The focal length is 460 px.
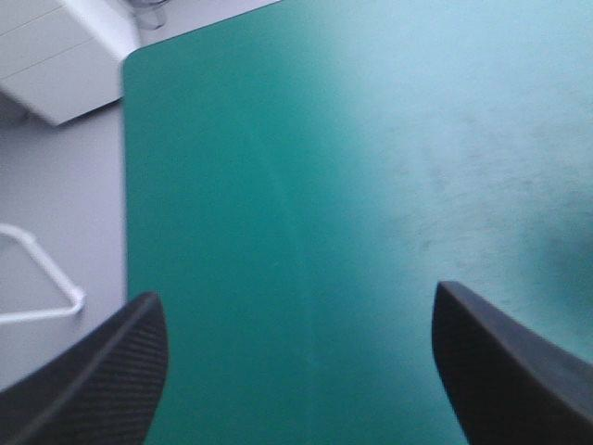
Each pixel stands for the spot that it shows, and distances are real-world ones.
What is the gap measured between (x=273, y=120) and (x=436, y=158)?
187mm

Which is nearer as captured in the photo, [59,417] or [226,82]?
[59,417]

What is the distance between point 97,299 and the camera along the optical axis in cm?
137.8

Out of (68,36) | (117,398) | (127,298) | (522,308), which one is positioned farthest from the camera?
(68,36)

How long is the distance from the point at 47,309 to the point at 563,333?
1471 mm

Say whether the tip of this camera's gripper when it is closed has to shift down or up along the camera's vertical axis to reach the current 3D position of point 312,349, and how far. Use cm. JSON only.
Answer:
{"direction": "down", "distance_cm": 10.5}

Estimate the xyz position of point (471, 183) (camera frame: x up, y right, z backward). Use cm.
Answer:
(1.6, 16.8, -43.5)

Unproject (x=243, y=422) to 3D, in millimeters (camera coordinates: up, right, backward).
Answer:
(-199, -45, -413)

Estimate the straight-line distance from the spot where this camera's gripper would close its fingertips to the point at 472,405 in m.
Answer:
0.044

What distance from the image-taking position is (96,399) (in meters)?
0.082

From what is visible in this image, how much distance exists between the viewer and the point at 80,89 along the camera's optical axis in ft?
4.784

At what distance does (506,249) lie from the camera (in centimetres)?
40.3

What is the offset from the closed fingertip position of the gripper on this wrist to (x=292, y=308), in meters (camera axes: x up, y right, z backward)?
(-0.072, -0.002, -0.318)

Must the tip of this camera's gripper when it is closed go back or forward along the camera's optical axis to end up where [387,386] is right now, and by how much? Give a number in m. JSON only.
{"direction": "forward", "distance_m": 0.269}

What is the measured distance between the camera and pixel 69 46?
4.288 ft

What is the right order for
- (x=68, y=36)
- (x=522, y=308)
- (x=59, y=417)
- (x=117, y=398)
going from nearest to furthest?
(x=59, y=417)
(x=117, y=398)
(x=522, y=308)
(x=68, y=36)

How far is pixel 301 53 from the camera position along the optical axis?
1.822 ft

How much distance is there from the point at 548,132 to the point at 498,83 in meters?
0.071

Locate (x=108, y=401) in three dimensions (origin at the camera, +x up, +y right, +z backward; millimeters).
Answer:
(-38, -35, -87)

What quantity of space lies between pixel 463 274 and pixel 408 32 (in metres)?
0.283

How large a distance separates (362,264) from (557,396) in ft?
1.209

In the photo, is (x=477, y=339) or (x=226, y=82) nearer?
(x=477, y=339)

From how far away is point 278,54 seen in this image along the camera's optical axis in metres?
0.564

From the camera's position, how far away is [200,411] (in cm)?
42.9

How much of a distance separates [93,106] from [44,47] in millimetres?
271

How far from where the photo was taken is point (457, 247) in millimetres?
415

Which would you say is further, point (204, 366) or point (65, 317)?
point (65, 317)
